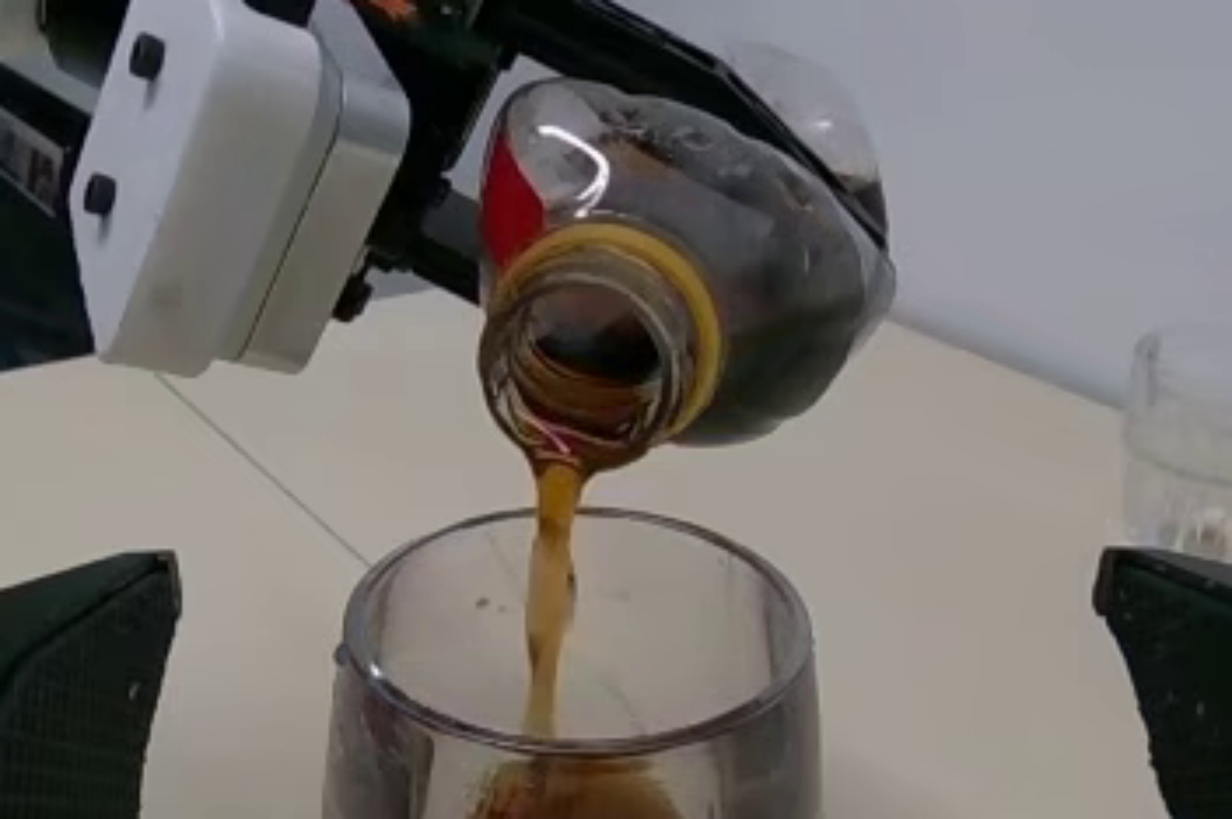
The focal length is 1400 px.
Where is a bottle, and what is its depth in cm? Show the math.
Location: (684, 285)
Opposite edges: (684, 441), (692, 109)
Size in pixels = √((692 − 684)² + (441 − 109)²) = 332 px
Real size ≈ 4.1 cm
Distance from the camera = focal length × real size ÷ size in pixels = 1400 × 4.1 ÷ 332 = 17.3 cm
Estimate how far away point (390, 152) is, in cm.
17.5
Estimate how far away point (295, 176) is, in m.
0.170
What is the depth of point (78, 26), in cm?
23.1
